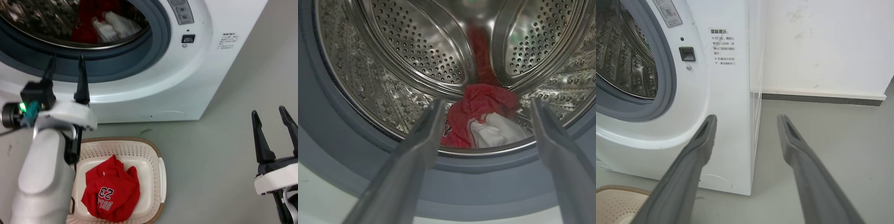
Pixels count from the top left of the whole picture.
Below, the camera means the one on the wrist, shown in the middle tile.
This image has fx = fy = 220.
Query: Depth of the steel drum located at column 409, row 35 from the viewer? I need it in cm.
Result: 54.5 centimeters
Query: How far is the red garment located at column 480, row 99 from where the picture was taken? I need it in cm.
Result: 54.4 centimeters
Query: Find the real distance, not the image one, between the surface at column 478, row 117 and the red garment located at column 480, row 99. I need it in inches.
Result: 3.0 inches
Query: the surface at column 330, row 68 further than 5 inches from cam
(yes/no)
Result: Yes
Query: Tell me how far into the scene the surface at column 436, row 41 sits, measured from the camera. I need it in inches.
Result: 21.0 inches
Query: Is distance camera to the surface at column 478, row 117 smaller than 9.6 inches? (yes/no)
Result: No
